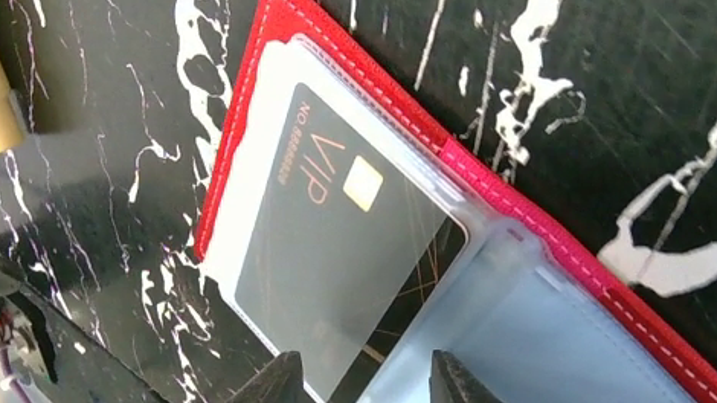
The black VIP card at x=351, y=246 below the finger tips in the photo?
no
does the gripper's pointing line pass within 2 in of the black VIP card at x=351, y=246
yes
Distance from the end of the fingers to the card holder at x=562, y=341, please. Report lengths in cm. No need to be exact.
5
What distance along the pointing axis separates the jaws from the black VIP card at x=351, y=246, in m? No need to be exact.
0.02
